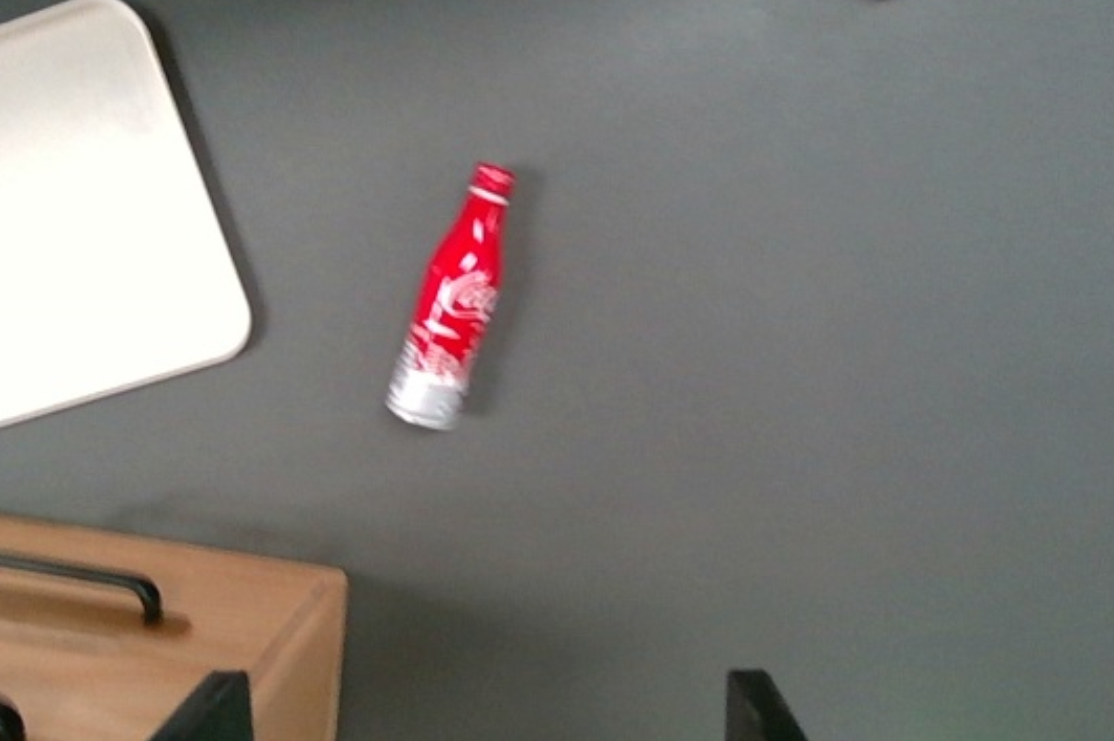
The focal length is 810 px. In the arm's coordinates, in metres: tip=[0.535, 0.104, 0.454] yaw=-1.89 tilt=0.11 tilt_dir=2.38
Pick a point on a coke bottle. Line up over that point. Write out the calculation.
Coke bottle: pixel (463, 277)
Spot straight below the gripper: (549, 339)
Error right in the image ≈ -0.058 m
Error up in the image ≈ 0.049 m
Image right, in the arm's axes = (cos(yaw), sin(yaw)) = (cos(-1.89), sin(-1.89)) = (-0.314, -0.949)
Image up, in the arm's axes = (-sin(yaw), cos(yaw)) = (0.949, -0.314)
Move = error right × image right + error up × image up = -0.058 × (-0.314, -0.949) + 0.049 × (0.949, -0.314) = (0.065, 0.040) m
Goal = tip + move = (0.535, 0.104) + (0.065, 0.040) = (0.600, 0.144) m
Distance to move = √(0.065² + 0.040²) = 0.076 m
Already lined up (within 0.02 m)? 0.076 ≥ 0.02, so no
